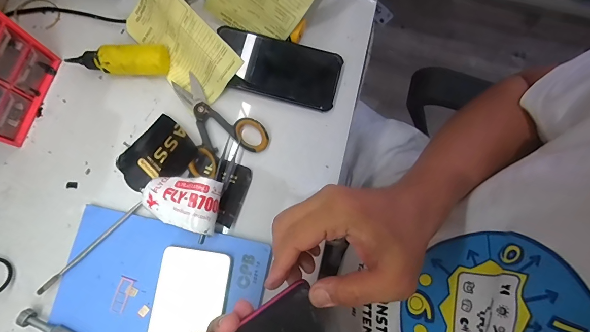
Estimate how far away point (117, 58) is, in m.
0.389
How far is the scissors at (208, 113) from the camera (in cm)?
40.1
